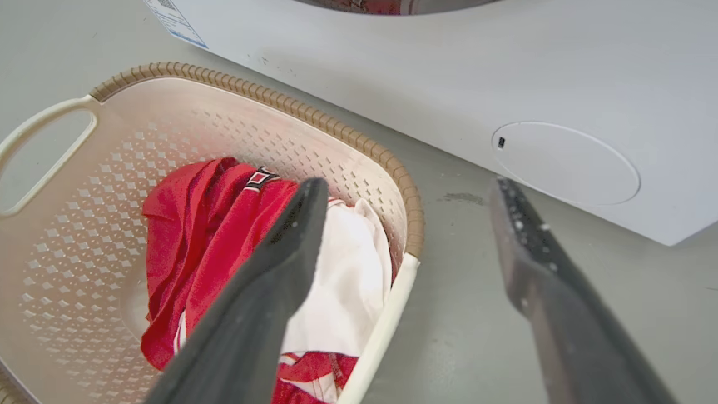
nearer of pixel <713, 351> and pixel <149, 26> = pixel <713, 351>
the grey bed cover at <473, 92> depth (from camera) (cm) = no grey bed cover in this image
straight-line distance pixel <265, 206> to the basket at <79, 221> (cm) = 16.9
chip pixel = chip not found
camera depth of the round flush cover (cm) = 31.7
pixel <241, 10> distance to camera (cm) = 38.1
